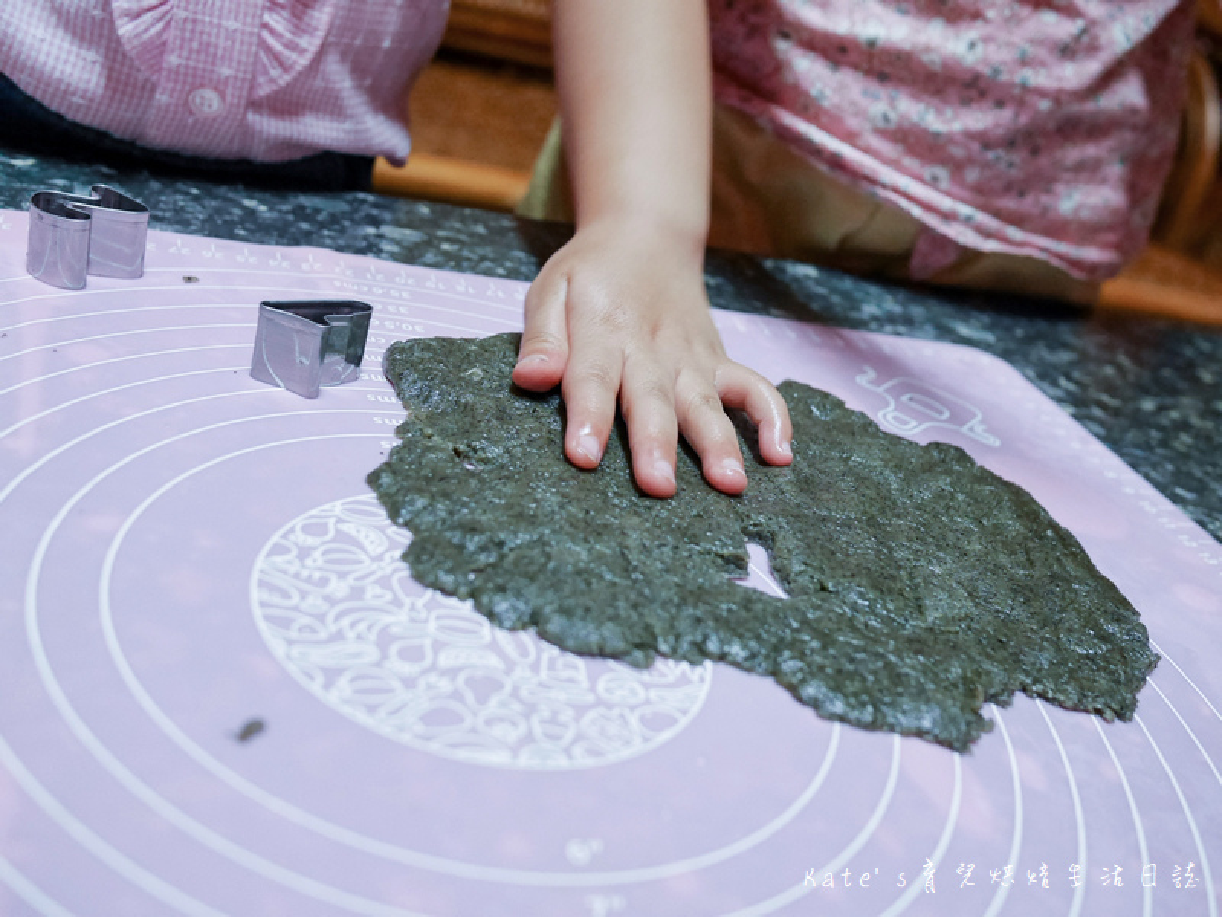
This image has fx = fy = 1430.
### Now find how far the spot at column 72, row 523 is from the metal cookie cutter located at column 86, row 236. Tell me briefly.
The distance is about 140 mm.

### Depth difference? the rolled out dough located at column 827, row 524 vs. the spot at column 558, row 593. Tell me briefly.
Close to 66 mm.

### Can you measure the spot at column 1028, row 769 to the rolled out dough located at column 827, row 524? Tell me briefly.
Just about 107 mm.

